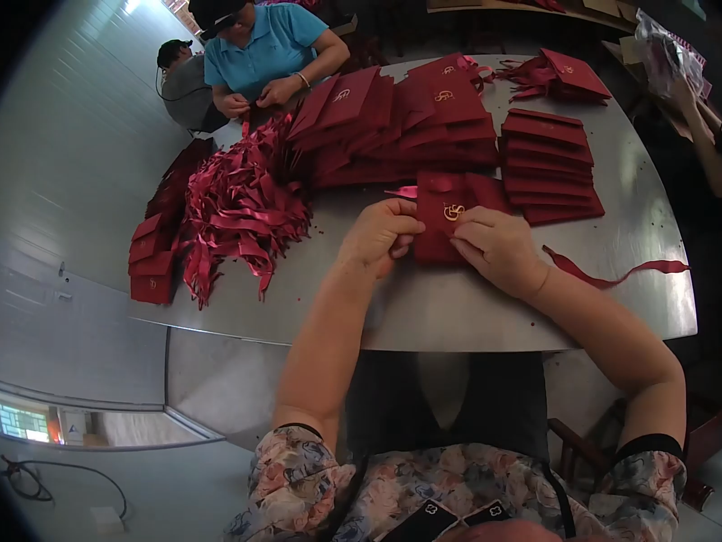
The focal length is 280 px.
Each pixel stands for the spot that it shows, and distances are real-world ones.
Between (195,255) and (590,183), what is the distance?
777 millimetres

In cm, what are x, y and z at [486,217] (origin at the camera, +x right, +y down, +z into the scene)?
(13.7, -6.1, 28.0)

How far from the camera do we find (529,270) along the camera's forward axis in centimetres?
26.3

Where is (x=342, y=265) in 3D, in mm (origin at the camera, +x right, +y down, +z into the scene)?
(-22, -6, 323)

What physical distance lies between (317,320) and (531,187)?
34.8cm

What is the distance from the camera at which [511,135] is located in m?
0.353

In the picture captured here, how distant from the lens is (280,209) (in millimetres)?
482

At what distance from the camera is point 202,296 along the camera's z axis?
536mm

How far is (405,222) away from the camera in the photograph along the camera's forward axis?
33.2cm

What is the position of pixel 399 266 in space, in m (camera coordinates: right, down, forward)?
(0.057, -0.007, 0.417)

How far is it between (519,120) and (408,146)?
0.211 m

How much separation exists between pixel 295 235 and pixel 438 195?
0.258 m

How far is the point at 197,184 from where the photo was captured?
579mm

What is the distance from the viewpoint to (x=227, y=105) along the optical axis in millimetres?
672

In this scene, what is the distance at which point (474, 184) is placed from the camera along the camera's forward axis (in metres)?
0.363

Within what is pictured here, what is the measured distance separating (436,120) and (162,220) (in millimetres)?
745

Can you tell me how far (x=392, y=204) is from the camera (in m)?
0.367
